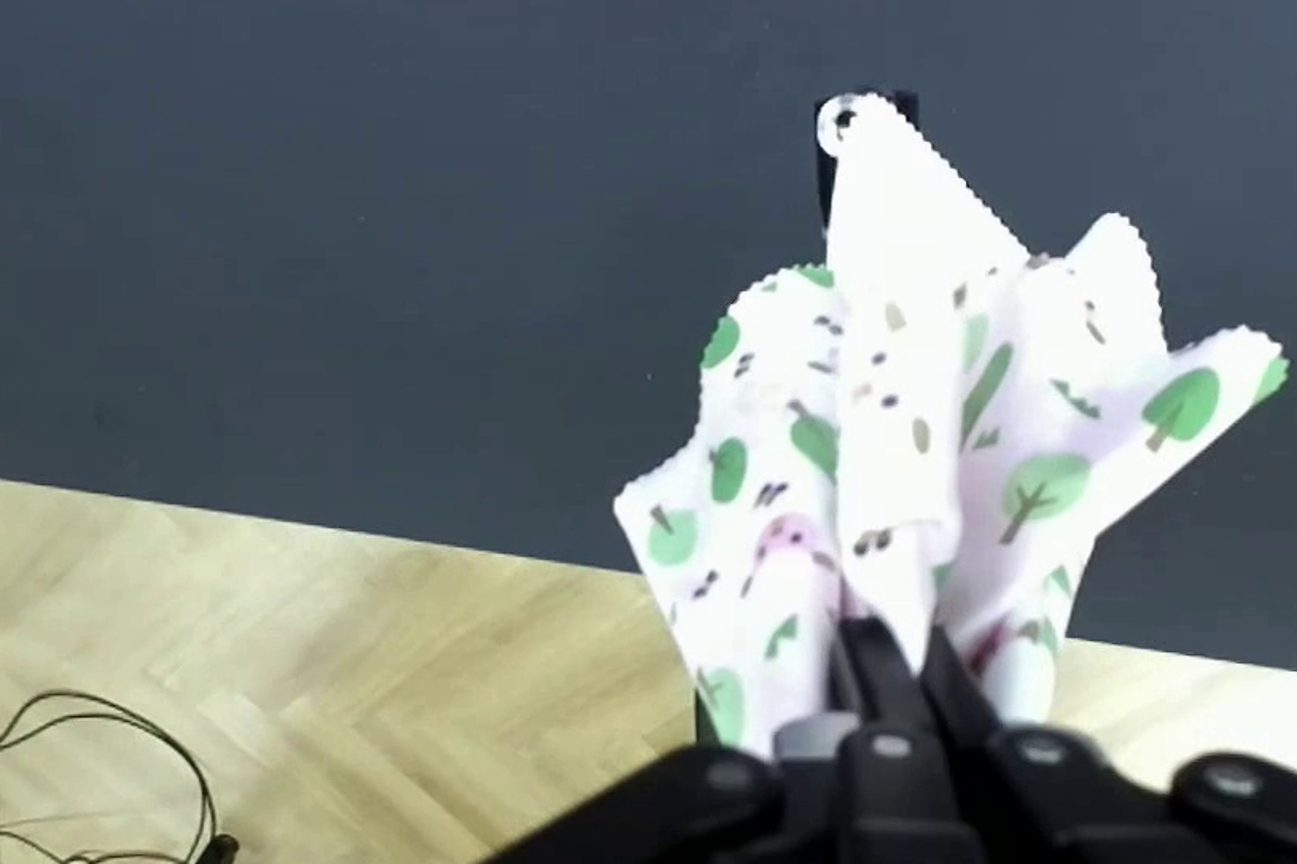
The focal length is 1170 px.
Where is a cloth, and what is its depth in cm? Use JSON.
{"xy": [955, 406], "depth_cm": 17.0}
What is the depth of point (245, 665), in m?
1.806
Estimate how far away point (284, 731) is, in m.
1.869
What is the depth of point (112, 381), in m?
0.673
